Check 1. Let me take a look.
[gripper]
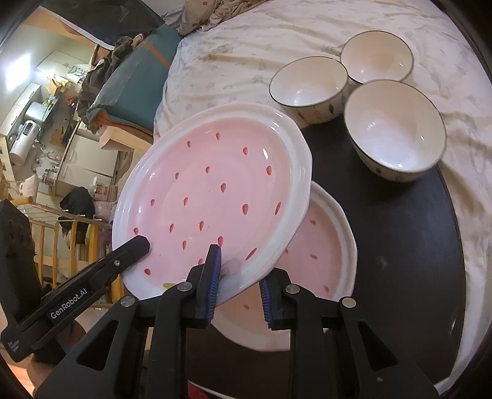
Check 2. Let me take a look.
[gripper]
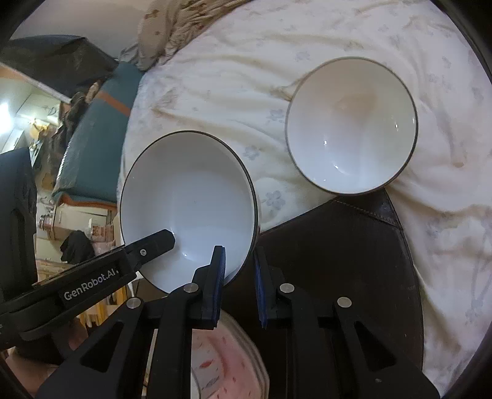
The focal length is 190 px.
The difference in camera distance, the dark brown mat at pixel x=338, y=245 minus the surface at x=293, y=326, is 95 millimetres.
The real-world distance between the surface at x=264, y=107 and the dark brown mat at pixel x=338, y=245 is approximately 189 millimetres.
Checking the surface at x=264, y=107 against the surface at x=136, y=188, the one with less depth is the surface at x=136, y=188.
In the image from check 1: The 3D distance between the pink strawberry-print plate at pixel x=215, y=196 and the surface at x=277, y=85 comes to 198 millimetres.
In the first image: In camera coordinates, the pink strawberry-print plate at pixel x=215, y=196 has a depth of 151 millimetres.
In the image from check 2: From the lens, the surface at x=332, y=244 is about 151 millimetres away.
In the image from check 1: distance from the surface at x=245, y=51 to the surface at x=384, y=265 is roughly 513 millimetres
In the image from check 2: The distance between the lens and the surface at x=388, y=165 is 124 millimetres.
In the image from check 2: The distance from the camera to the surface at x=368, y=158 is 139 millimetres.
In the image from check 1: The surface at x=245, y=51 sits 361 millimetres from the camera.
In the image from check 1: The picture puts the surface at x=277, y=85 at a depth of 232 millimetres.
